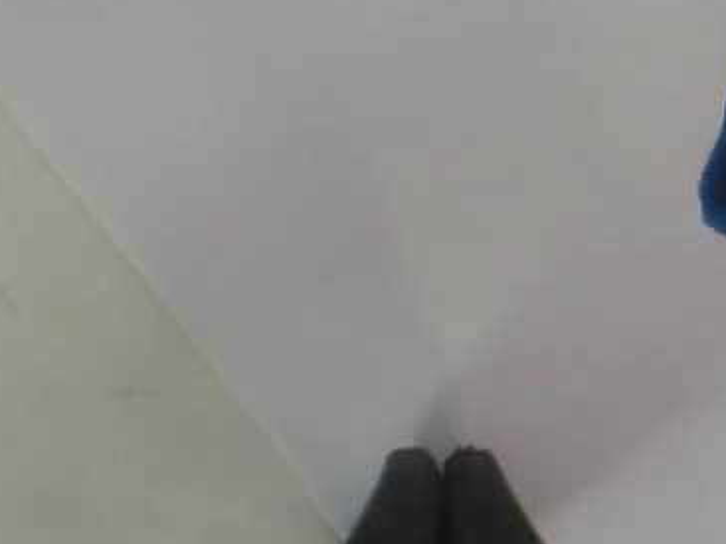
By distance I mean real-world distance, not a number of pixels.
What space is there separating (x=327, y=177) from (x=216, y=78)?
0.017m

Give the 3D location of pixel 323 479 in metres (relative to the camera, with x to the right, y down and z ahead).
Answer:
(-0.005, 0.026, 0.124)

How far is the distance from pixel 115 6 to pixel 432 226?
46 millimetres

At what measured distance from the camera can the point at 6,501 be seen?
113 millimetres

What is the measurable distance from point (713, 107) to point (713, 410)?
4.4 cm

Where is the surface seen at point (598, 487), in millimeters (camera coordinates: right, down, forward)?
(33, 31, 137)

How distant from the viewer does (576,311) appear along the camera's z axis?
0.133 meters

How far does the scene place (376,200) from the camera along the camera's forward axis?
0.122m

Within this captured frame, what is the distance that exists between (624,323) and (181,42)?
7.0cm

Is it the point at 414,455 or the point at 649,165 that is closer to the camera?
the point at 414,455

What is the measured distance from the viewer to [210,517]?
0.120m

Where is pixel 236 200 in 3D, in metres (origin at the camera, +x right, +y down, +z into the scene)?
(-0.015, -0.008, 0.117)

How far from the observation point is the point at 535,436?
0.133 metres

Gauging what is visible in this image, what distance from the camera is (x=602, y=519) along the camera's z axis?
137 millimetres

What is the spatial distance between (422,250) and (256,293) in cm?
2.2

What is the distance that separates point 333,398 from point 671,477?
0.053m

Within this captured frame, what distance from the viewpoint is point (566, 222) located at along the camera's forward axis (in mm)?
131

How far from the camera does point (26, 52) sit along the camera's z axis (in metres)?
0.109

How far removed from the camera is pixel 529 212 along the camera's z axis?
0.423 ft
